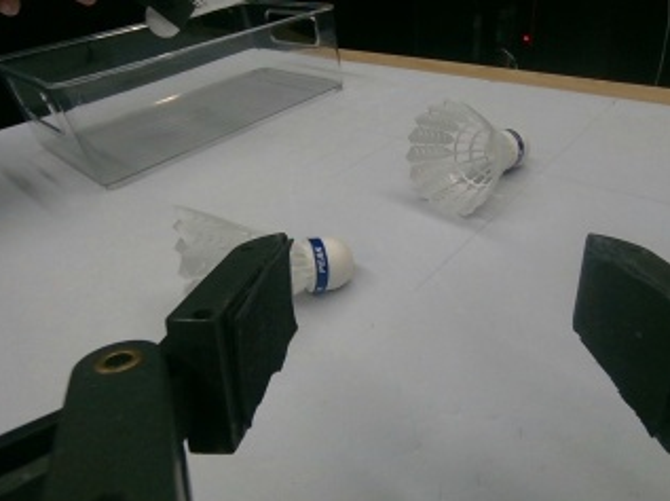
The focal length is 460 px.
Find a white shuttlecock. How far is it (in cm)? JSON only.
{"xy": [463, 153], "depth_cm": 26.7}
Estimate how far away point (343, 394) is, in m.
0.175
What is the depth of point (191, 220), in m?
0.200
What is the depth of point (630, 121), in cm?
34.5
